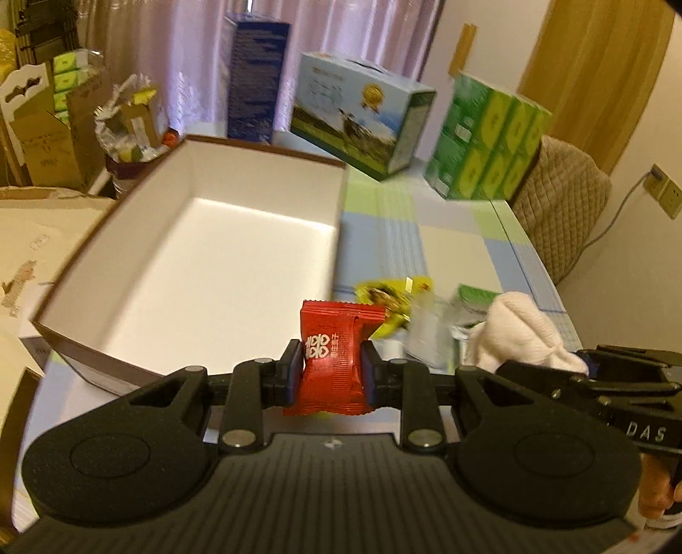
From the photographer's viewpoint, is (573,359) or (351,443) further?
(573,359)

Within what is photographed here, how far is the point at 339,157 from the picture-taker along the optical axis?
2.146 feet

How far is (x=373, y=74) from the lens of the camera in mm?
518

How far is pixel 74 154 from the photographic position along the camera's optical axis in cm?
72.4

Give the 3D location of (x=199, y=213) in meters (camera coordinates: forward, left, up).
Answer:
(0.457, 0.210, 0.088)

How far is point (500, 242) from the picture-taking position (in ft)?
1.928

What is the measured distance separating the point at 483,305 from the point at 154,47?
1682mm

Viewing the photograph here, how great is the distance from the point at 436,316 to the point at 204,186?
39.6cm

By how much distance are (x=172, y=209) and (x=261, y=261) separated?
0.526ft

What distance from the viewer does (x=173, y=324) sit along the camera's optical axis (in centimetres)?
32.9

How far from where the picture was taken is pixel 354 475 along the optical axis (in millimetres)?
48

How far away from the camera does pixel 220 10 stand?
100.5 cm

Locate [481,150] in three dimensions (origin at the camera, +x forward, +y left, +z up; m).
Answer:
(0.567, -0.296, 0.243)

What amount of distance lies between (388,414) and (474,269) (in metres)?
0.311

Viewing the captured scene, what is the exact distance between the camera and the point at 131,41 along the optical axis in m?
1.002

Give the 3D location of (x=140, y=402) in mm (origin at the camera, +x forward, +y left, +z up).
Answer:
(73, 55, -38)

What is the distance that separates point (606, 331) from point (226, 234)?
110.8 centimetres

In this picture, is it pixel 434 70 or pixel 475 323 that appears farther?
pixel 434 70

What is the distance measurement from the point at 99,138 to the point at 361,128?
866 mm

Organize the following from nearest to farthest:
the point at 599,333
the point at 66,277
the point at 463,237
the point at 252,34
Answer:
the point at 66,277 < the point at 252,34 < the point at 463,237 < the point at 599,333

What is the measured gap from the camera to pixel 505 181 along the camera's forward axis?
668 mm

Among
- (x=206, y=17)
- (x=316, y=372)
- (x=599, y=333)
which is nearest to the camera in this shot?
(x=316, y=372)
